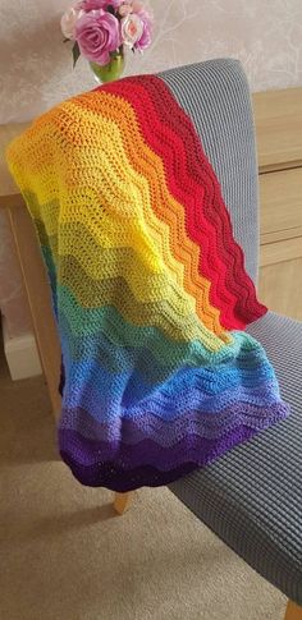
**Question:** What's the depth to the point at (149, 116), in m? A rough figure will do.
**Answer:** Roughly 1.51 m.

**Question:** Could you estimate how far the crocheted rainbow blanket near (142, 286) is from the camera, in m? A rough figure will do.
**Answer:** Roughly 1.40 m.

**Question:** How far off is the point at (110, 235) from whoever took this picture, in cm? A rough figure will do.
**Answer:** Roughly 139 cm.

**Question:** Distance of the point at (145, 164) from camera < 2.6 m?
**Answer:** Yep.

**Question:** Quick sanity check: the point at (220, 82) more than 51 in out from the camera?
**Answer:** Yep.

